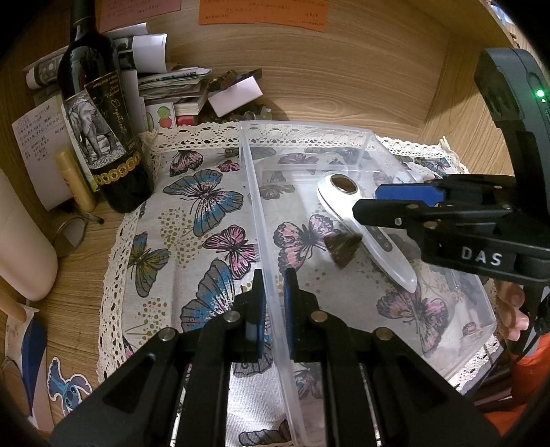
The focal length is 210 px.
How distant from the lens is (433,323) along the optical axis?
0.479ft

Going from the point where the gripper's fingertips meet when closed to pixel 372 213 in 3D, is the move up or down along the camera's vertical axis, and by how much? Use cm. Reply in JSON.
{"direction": "up", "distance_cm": 4.1}

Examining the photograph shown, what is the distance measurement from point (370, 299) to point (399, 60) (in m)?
0.453

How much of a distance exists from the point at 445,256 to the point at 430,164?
0.412 meters

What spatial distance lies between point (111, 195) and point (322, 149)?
261 millimetres

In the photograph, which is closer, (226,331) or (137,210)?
(226,331)

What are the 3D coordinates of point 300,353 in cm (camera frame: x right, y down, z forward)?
(0.9, 4.8, 6.6)

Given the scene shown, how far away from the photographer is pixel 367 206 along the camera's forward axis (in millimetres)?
135

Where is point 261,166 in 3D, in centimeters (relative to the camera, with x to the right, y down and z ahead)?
(-1.7, -6.5, 24.4)

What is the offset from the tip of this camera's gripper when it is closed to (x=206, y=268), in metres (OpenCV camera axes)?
(-0.058, 0.005, 0.041)

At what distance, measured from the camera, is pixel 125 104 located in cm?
16.6

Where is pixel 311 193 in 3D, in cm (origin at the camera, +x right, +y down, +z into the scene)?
(4.3, -3.3, 24.2)

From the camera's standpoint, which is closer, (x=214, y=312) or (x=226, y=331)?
(x=226, y=331)

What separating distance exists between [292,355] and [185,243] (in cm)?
15.1

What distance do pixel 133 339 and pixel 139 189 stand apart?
0.167m

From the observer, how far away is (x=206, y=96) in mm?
247

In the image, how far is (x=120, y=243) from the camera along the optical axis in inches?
7.19

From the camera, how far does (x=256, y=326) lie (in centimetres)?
7.6

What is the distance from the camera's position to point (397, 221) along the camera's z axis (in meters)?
0.113

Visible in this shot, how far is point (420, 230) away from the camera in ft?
0.292

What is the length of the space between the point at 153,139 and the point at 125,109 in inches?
2.80

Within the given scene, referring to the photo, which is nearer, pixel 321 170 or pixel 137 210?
pixel 137 210

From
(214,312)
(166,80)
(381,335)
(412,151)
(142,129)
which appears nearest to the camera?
(381,335)

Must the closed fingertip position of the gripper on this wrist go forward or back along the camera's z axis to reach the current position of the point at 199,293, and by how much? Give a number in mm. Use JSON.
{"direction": "forward", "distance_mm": 25}

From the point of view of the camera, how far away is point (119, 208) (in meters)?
0.207

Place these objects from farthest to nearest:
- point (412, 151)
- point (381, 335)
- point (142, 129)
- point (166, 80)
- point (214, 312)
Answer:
1. point (412, 151)
2. point (142, 129)
3. point (166, 80)
4. point (214, 312)
5. point (381, 335)

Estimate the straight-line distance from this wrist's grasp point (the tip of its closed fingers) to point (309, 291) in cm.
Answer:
5.3
